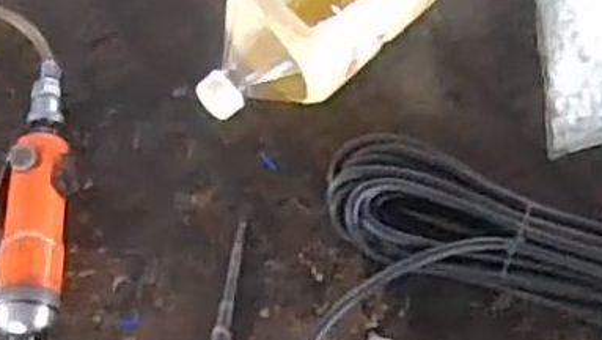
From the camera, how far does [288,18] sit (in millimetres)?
635

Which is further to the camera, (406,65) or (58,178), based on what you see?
(406,65)

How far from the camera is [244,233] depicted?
0.639 m

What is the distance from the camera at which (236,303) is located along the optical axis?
61.6cm

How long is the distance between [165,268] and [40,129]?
0.132m

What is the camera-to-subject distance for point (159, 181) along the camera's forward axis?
26.18 inches

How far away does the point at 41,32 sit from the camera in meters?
0.714

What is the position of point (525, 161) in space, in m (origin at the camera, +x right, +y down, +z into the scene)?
(0.162, -0.006, 0.669)

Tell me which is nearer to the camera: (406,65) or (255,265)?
(255,265)

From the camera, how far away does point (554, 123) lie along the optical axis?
2.164ft

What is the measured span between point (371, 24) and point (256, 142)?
117 millimetres

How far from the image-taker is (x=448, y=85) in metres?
0.691

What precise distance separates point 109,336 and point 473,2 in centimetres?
37.7

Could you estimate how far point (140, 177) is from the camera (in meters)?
0.668

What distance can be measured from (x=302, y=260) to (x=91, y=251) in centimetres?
14.7

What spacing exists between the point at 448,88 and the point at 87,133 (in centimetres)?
26.8

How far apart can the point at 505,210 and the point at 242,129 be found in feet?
0.659

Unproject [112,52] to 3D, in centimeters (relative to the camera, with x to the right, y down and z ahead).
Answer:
(-14.4, -8.9, 71.4)

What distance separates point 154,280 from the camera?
62.9cm

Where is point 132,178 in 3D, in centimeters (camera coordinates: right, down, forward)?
(-12.1, 0.7, 66.8)
